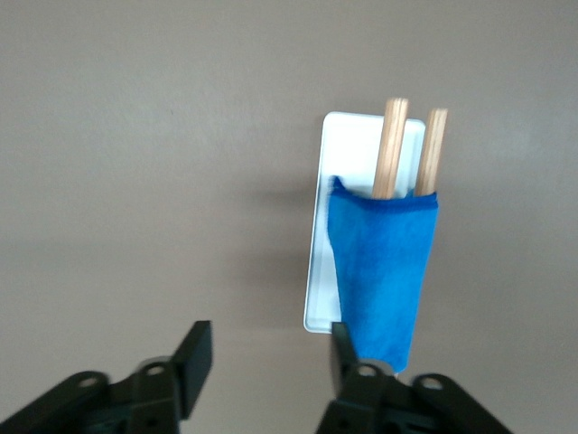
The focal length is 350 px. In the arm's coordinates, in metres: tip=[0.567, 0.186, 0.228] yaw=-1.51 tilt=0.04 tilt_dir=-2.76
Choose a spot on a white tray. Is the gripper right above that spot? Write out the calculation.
White tray: at (349, 139)
Going straight down, the gripper lands at: (280, 250)
Gap right in the image ≈ 0.076 m
Gap up in the image ≈ 0.119 m
Image right, in the arm's axes = (cos(yaw), sin(yaw)) = (cos(-1.51), sin(-1.51)) = (0.061, -0.998)
Image up, in the arm's axes = (-sin(yaw), cos(yaw)) = (0.998, 0.061)
Move = gap right * image right + gap up * image up = 0.076 * (0.061, -0.998) + 0.119 * (0.998, 0.061) = (0.123, -0.069) m
Target = tip + move = (0.567, 0.186) + (0.123, -0.069) = (0.690, 0.117) m
Distance to move = sqrt(0.123^2 + (-0.069)^2) = 0.141 m
Lined up (within 0.02 m)? 0.141 >= 0.02, so no
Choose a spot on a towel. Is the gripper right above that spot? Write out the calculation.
Towel: at (380, 237)
Going straight down, the gripper lands at: (280, 250)
Gap right in the image ≈ 0.078 m
Gap up in the image ≈ 0.036 m
Image right, in the arm's axes = (cos(yaw), sin(yaw)) = (cos(-1.51), sin(-1.51)) = (0.061, -0.998)
Image up, in the arm's axes = (-sin(yaw), cos(yaw)) = (0.998, 0.061)
Move = gap right * image right + gap up * image up = 0.078 * (0.061, -0.998) + 0.036 * (0.998, 0.061) = (0.041, -0.076) m
Target = tip + move = (0.567, 0.186) + (0.041, -0.076) = (0.608, 0.110) m
Distance to move = sqrt(0.041^2 + (-0.076)^2) = 0.086 m
Lined up (within 0.02 m)? 0.086 >= 0.02, so no
